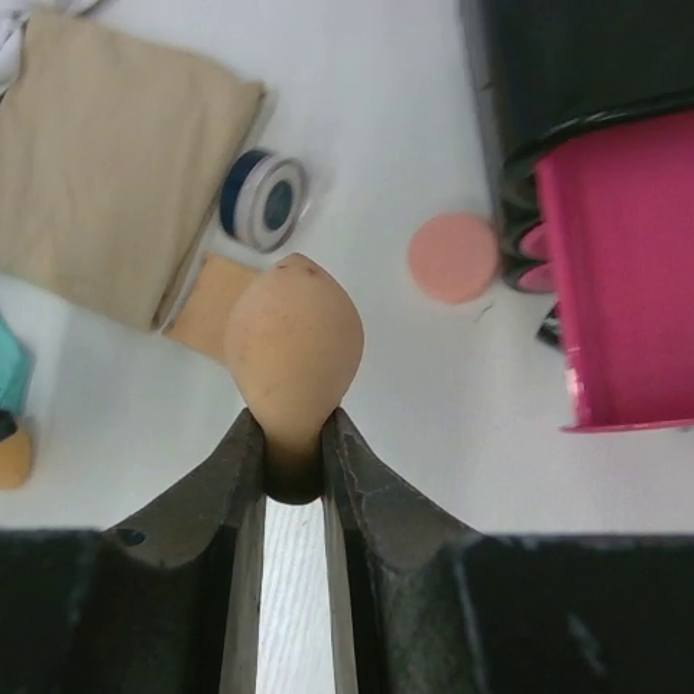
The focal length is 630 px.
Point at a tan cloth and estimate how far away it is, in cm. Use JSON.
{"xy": [78, 206], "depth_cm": 47.0}
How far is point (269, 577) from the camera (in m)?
0.386
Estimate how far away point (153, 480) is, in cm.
42.4
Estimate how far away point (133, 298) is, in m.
0.441
